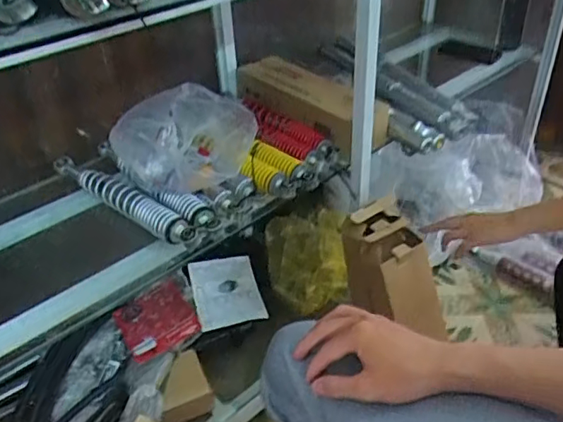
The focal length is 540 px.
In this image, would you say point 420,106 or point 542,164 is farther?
point 542,164

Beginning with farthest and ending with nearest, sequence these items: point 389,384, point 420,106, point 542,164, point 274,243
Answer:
point 542,164 > point 274,243 > point 420,106 > point 389,384

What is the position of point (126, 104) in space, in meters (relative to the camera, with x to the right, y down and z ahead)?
(-0.292, -0.201, 1.026)

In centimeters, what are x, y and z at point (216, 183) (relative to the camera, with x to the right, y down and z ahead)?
(-9.6, -4.0, 79.9)

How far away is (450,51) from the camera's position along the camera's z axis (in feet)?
3.734

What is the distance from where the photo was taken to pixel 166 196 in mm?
803

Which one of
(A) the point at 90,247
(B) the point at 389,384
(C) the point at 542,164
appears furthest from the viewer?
(C) the point at 542,164

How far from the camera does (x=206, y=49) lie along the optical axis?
41.60 inches

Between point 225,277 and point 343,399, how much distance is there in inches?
26.07

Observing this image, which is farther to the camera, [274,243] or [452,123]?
[274,243]

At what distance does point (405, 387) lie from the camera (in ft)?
1.570

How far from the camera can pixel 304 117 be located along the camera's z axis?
943 millimetres

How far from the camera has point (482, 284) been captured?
4.055 ft

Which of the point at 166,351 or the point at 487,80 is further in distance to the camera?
the point at 487,80

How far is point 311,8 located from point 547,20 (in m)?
1.554

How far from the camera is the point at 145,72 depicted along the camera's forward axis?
1.014m

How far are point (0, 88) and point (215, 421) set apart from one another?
2.188 ft

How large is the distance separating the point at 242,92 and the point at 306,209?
277mm

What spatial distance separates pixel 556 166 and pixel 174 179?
120.6cm

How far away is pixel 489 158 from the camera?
49.68 inches

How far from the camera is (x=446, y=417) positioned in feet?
1.533

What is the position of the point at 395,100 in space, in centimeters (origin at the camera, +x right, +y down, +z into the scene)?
(20.8, -20.2, 99.1)

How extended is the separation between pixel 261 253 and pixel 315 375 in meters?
0.648
